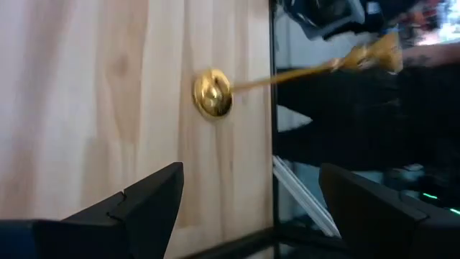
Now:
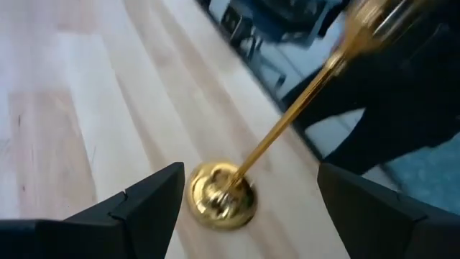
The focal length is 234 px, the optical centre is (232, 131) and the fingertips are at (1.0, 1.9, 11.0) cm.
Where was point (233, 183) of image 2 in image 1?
[226, 91]
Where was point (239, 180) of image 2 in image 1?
[229, 92]
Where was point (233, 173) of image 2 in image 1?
[227, 86]
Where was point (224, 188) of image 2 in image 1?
[219, 91]
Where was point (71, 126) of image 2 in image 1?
out of view
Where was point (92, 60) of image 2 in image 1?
out of view
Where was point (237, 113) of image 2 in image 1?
[247, 50]
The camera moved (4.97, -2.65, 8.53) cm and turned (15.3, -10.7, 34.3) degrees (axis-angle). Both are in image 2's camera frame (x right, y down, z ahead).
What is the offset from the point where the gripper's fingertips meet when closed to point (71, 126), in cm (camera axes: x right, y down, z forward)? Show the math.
Match in image 1: out of view, so can't triangulate
Depth by eye ≈ 18.3 cm
Right of the camera = (x − centre x) × depth / focal length = (71 − 232) × 18.3 / 234 = -12.6 cm
Down from the camera = (y − centre y) × depth / focal length = (126 − 131) × 18.3 / 234 = -0.4 cm
From the fingertips = (right, down, depth) − fingertips = (-12.6, -0.4, 18.3) − (1.0, 1.9, 11.0) = (-13.6, -2.3, 7.3) cm
Is that point where the fingertips would close? no
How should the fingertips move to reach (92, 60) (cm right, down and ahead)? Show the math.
Match in image 1: out of view, so can't triangulate
Depth by eye ≈ 22.7 cm
Right of the camera ≈ -13.7 cm
Down from the camera ≈ -7.0 cm
From the fingertips = (right, down, depth) − fingertips = (-13.7, -7.0, 22.7) − (1.0, 1.9, 11.0) = (-14.7, -8.9, 11.7) cm
Is that point where the fingertips would close? no
